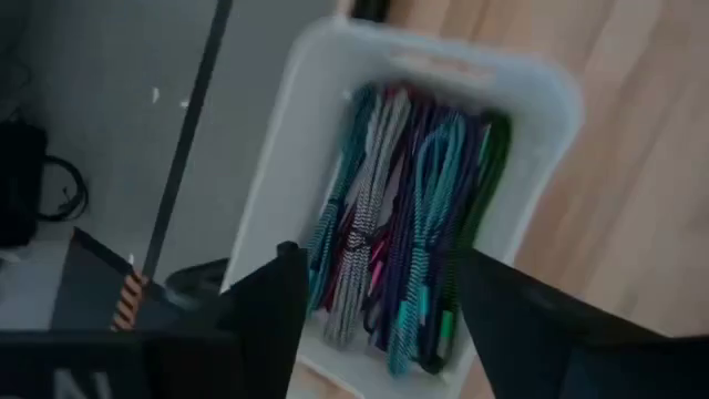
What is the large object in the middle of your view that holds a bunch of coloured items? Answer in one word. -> Bin
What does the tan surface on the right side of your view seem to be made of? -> Wood
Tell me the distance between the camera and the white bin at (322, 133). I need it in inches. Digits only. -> 8.4
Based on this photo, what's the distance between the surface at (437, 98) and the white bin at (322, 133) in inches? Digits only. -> 2.8
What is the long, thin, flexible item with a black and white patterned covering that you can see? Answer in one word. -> Cord
